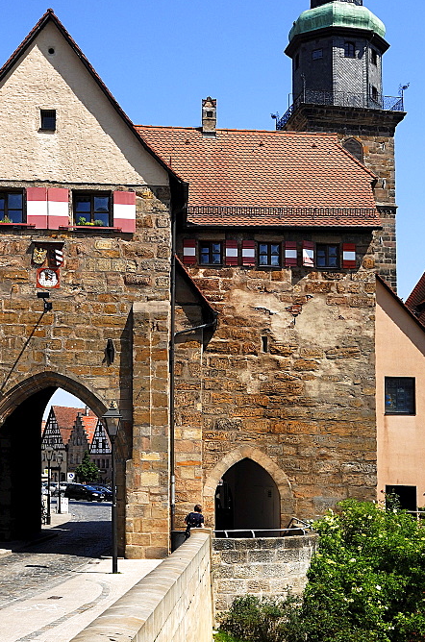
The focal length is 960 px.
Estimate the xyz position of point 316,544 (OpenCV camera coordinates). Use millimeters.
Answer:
(2174, 4667, 20172)

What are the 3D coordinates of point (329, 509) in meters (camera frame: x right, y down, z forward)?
(2.78, 4.50, 22.99)

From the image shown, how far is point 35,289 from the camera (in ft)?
63.0

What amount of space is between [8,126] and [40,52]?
5.72 feet

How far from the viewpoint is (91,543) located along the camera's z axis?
76.7 ft

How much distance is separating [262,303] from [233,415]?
9.79 ft

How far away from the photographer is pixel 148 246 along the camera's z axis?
19549 millimetres

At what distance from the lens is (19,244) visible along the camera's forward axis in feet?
63.2

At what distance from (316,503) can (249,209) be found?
7.74 meters

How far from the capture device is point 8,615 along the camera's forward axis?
1177cm

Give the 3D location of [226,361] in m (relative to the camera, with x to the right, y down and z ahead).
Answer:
(0.35, 1.04, 24.38)

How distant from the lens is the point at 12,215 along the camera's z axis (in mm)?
19328

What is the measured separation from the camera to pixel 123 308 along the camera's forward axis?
19.4 meters

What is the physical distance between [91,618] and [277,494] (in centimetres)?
1347

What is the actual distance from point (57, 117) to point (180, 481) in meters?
8.91

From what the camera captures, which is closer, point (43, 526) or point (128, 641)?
point (128, 641)

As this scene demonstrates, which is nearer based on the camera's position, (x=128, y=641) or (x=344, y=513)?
(x=128, y=641)

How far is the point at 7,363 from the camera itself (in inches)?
750

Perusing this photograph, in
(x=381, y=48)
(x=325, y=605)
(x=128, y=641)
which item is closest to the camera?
(x=128, y=641)

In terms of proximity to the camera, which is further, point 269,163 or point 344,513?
point 269,163

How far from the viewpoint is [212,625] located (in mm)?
17750

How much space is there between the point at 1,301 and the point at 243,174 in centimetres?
969

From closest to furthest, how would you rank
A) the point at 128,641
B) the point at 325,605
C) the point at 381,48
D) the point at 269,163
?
the point at 128,641, the point at 325,605, the point at 269,163, the point at 381,48
